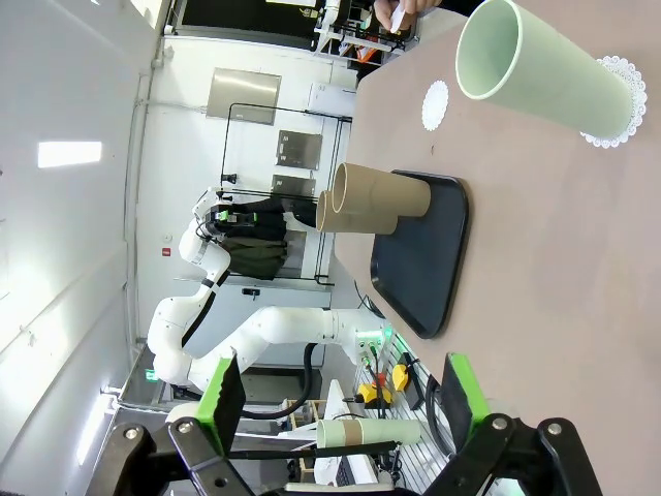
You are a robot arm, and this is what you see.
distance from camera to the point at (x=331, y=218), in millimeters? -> 713 millimeters.
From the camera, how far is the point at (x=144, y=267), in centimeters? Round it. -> Roughly 417 centimeters.
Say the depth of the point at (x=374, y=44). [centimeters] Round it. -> It's 276 centimeters away.
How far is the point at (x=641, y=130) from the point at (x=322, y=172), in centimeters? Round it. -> It's about 423 centimeters.
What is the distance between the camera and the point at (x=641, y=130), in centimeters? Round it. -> Approximately 24 centimeters.
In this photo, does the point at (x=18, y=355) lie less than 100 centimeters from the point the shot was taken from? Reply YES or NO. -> NO.
